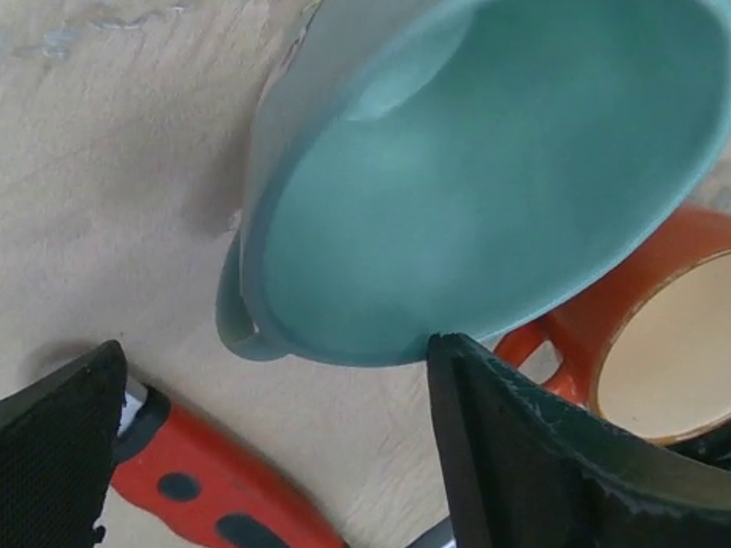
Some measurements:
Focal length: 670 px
What's the forward offset of the teal cup at x=503, y=92 from the fingertips along the tool axis? (Unit: cm) A rough figure will do. Number only.
4
In the direction the fingers point, how far is the small cup at x=683, y=333 ahead of the jaws? (Unit: cm) A rough figure will do. Number only.
1
Exercise: find the lateral displacement from the fingertips to the small cup at x=683, y=333. (Unit: cm) A rough figure will do. Number only. Count right as positive.
10
